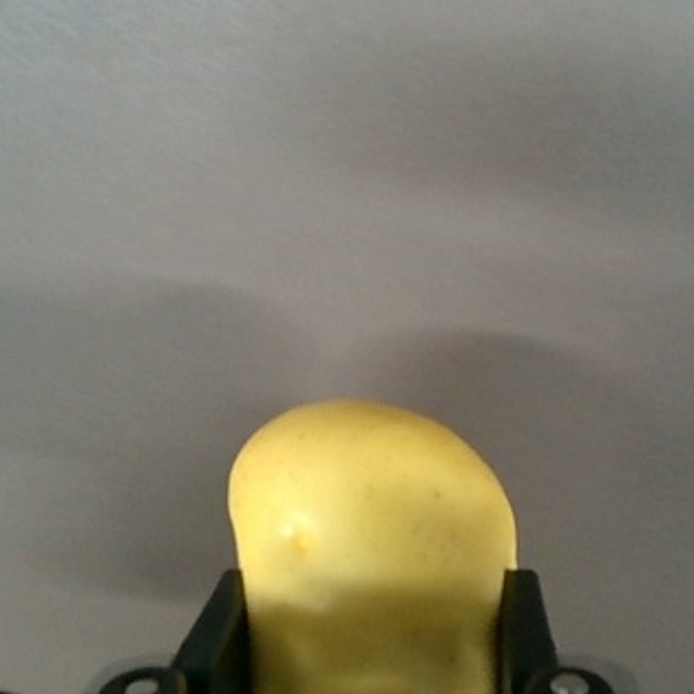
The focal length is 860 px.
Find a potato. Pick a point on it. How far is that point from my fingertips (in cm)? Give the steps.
Where the fingertips would meet: pixel (379, 653), depth ≈ 16.4 cm
Potato: pixel (374, 524), depth ≈ 13.1 cm
Forward = object depth - fingertip depth = 13.1 - 16.4 = -3.3 cm
Right of the fingertips ≈ 0.1 cm
Down from the fingertips ≈ -3.2 cm
Total distance = √(forward² + right² + down²) = √((-3.3)² + 0.1² + (-3.2)²) = 4.6 cm
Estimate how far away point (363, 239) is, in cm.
20.5
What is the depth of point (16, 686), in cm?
24.1
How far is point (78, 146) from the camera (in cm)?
19.6
